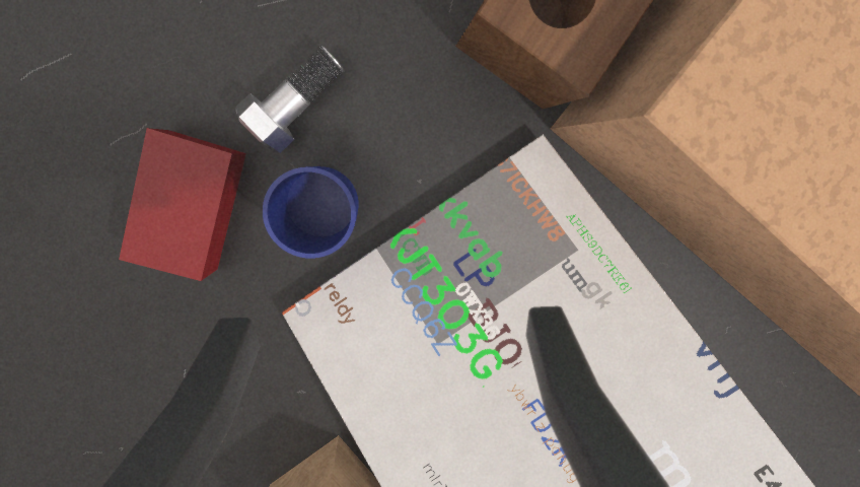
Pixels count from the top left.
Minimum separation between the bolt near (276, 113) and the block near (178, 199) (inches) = 0.4
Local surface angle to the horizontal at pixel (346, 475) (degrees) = 90
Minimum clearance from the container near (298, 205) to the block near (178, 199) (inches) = 0.7
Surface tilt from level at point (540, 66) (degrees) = 89
